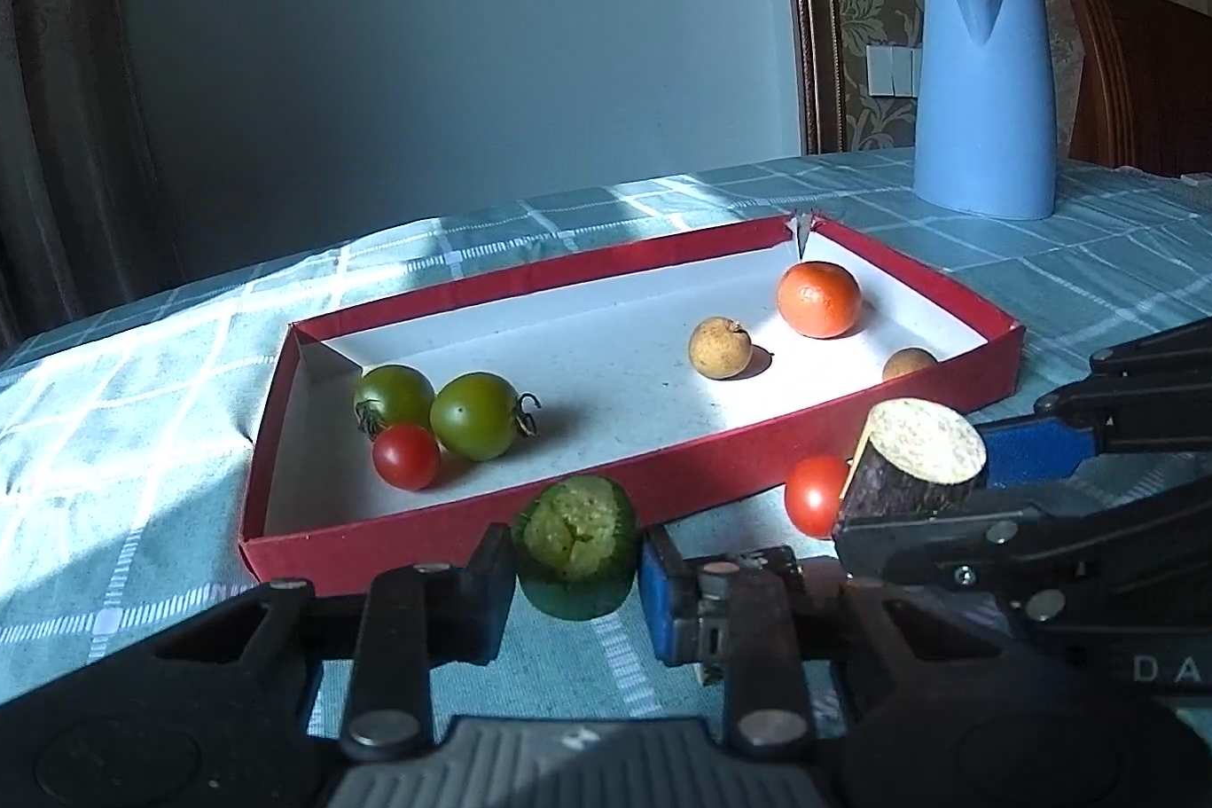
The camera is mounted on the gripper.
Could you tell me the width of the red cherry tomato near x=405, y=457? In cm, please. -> 2.7 centimetres
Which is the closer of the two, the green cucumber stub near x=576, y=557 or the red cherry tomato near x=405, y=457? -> The green cucumber stub
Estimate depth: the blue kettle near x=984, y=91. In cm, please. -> 46.0 centimetres
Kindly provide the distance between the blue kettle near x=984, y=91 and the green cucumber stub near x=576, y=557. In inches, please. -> 21.9 inches
